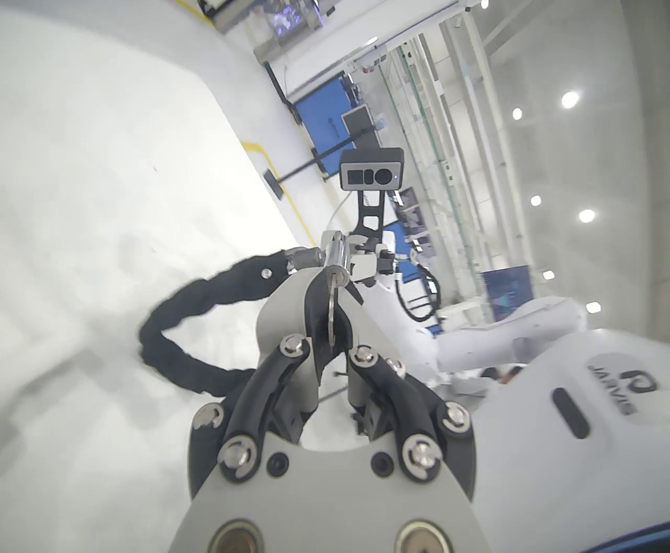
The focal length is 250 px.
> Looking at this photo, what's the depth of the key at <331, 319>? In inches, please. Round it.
5
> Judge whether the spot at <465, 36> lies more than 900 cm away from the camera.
Nope
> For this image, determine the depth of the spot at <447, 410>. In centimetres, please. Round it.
7
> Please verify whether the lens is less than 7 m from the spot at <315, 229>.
Yep
